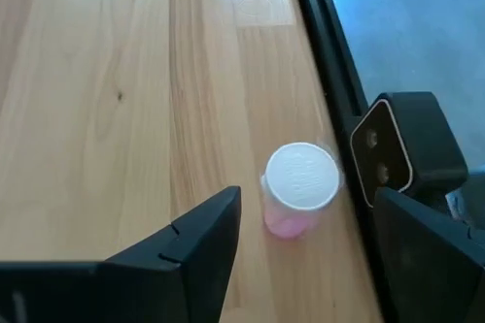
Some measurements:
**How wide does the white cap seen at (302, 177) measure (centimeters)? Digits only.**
2.7

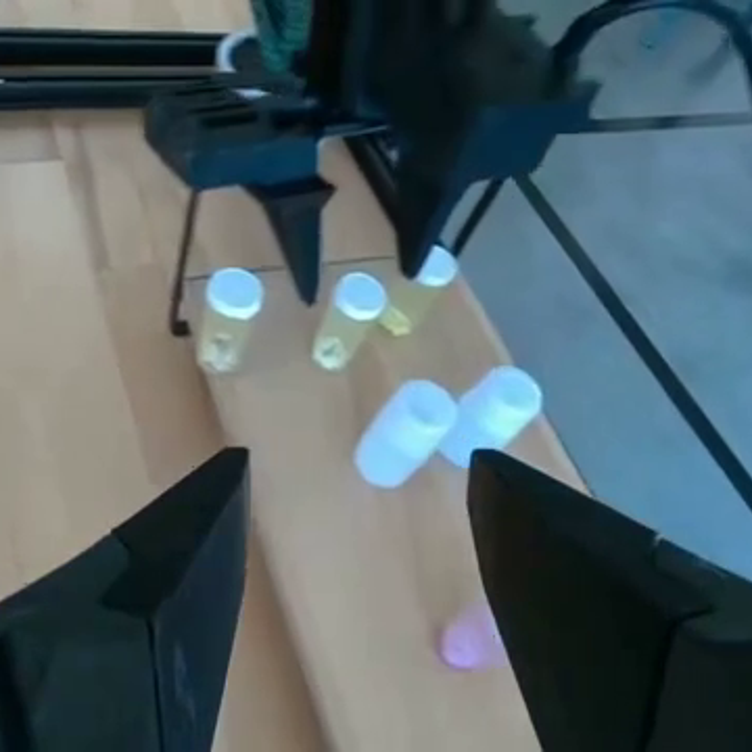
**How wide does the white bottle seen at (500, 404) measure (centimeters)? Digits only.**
3.1

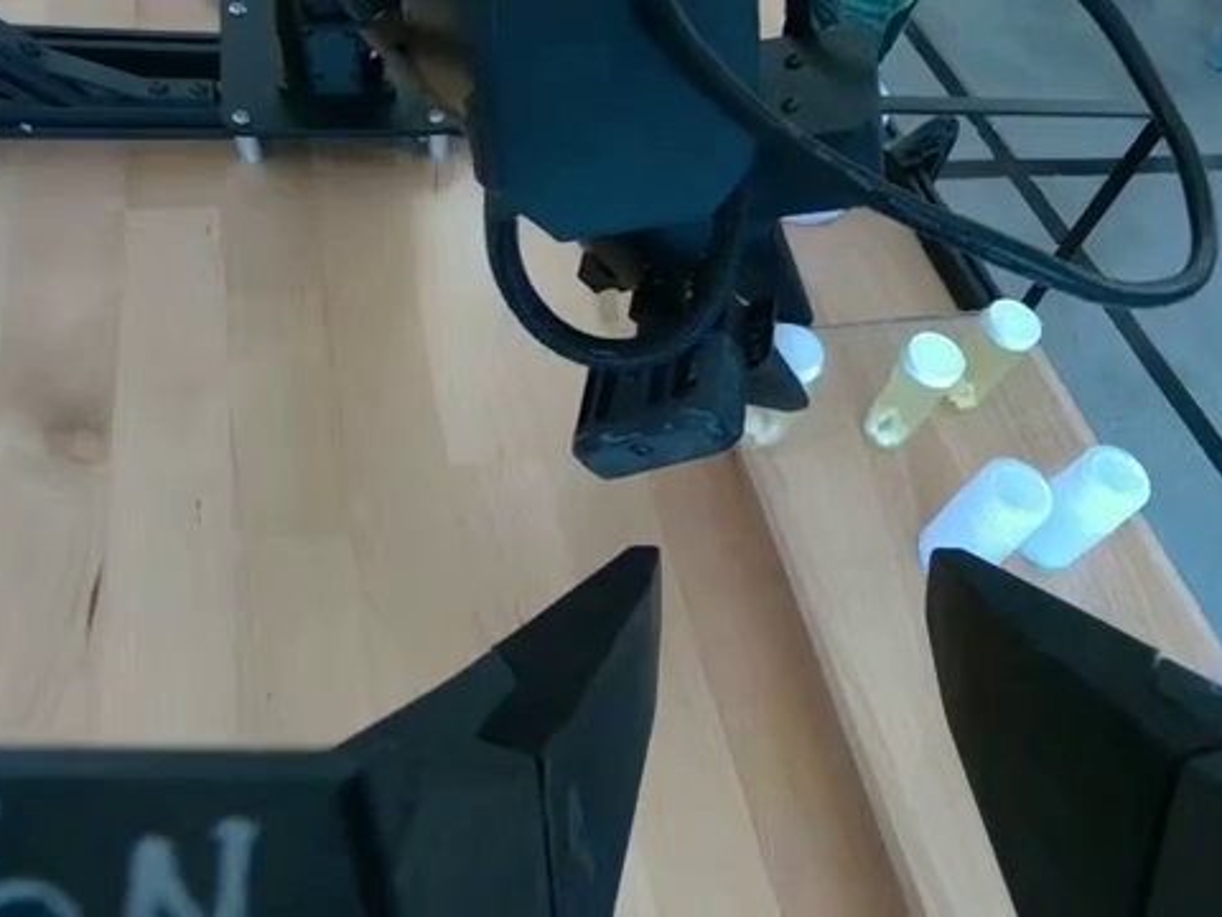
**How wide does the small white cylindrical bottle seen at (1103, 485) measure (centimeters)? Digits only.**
3.4

